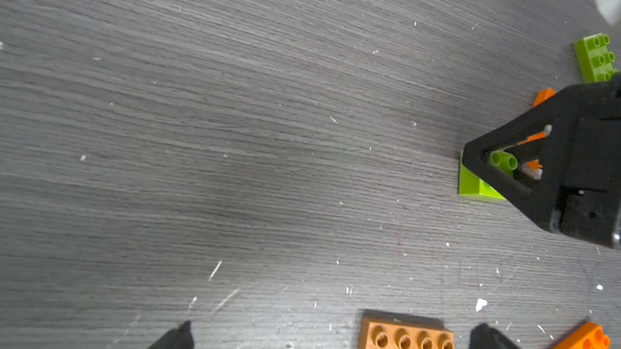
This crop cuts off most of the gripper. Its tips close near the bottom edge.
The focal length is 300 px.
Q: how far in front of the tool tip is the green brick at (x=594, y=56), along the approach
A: 238mm
